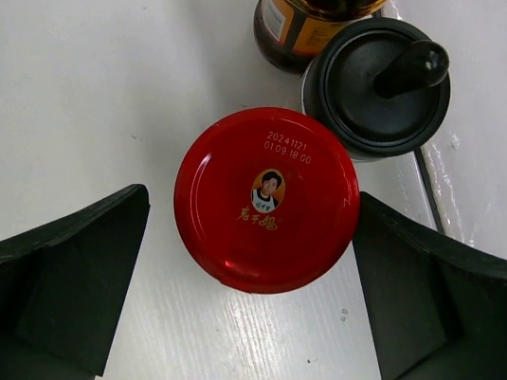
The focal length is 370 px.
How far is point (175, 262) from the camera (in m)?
0.256
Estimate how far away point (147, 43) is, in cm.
26.1
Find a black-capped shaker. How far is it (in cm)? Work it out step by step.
Position in the image: (374, 85)
Endpoints: (331, 39), (431, 135)
Size in the image = sqrt((431 - 331)^2 + (135 - 39)^2) = 139 px
Physical size: about 6.0 cm
Distance from the camera = focal length * physical size / size in the image = 370 * 6.0 / 139 = 16.0 cm
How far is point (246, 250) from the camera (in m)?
0.129
